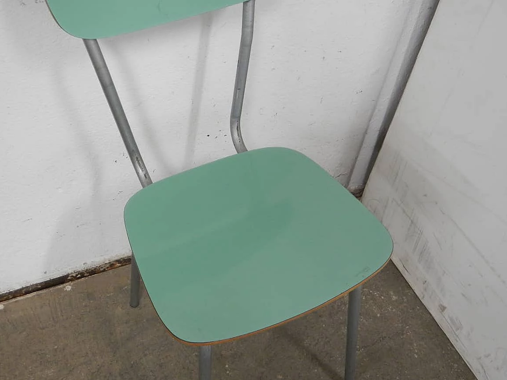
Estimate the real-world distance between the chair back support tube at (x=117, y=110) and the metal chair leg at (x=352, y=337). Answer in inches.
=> A string stretched from the chair back support tube at (x=117, y=110) to the metal chair leg at (x=352, y=337) would measure 21.1 inches.
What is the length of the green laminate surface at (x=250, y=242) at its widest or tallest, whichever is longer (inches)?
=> Tip to tip, the green laminate surface at (x=250, y=242) measures about 14.3 inches.
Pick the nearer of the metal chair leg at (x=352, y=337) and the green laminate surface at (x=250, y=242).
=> Measured from the camera, the closer of the metal chair leg at (x=352, y=337) and the green laminate surface at (x=250, y=242) is the green laminate surface.
